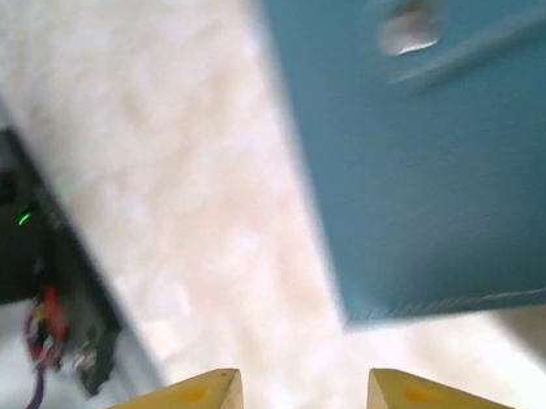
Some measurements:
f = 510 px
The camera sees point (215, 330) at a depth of 7.7 inches.
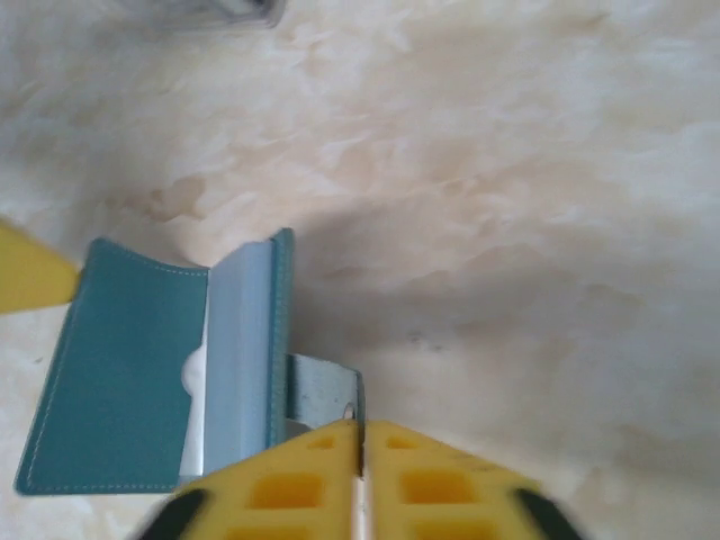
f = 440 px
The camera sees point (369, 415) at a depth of 7.2 inches.
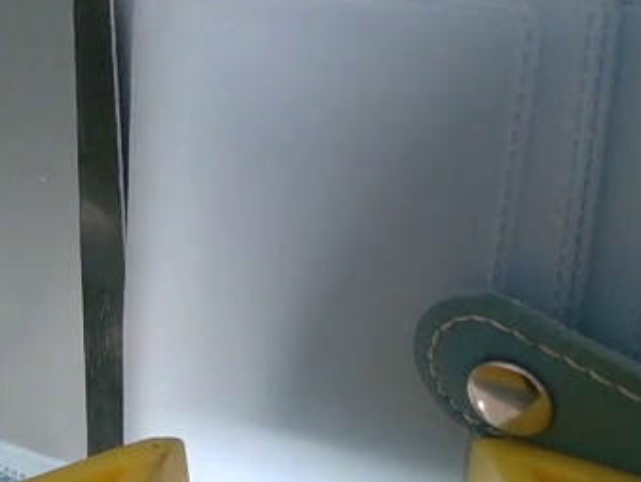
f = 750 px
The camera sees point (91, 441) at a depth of 5.2 inches.
